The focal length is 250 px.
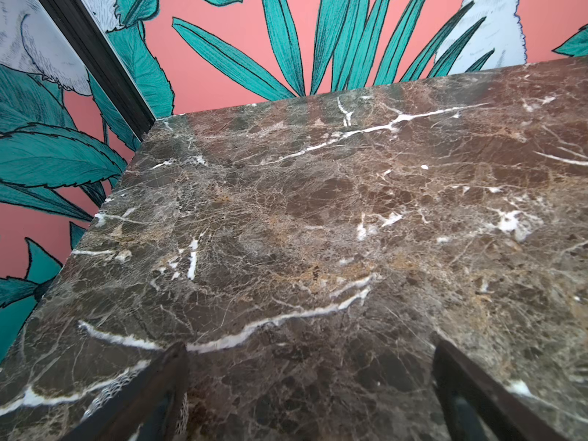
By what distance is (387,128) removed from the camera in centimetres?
28.2

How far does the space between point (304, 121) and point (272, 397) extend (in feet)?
0.92

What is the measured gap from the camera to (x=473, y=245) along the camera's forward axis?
18.1 centimetres

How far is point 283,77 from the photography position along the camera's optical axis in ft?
1.25

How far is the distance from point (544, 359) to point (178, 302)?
245mm

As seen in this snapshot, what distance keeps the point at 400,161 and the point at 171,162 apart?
275 mm

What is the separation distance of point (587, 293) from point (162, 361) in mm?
240

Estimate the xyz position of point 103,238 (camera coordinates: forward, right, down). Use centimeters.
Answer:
(26.5, -19.2, 1.7)

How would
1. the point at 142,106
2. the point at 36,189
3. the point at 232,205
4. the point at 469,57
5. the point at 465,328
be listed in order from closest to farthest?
the point at 465,328 < the point at 232,205 < the point at 36,189 < the point at 469,57 < the point at 142,106

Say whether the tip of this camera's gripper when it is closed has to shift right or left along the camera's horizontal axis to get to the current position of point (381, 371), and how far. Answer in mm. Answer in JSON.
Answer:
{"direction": "right", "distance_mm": 47}

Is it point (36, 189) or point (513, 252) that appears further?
point (36, 189)

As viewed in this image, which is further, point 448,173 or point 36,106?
point 36,106

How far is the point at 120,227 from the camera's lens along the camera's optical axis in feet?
0.89

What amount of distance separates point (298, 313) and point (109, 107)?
41.9cm

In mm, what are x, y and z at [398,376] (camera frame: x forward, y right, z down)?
(145, 62, 86)

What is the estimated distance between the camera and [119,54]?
37.4 cm

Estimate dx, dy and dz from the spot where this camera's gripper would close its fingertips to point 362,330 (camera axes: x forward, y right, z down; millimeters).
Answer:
(68, 40, 19)

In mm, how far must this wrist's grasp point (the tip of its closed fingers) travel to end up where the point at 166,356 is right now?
49

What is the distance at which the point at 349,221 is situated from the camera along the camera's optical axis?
0.22 metres

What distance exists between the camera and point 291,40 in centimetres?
34.5

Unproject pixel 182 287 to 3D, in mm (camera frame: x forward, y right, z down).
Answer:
(211, -90, 51)

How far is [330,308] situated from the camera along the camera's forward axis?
17.6cm

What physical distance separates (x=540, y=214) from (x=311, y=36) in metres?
0.33

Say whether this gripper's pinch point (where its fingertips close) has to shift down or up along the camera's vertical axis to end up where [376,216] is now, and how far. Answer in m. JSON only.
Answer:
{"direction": "up", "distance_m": 0.052}

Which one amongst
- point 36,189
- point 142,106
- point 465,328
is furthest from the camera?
point 142,106

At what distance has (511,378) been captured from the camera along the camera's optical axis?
0.434 feet

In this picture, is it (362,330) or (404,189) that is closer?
(362,330)
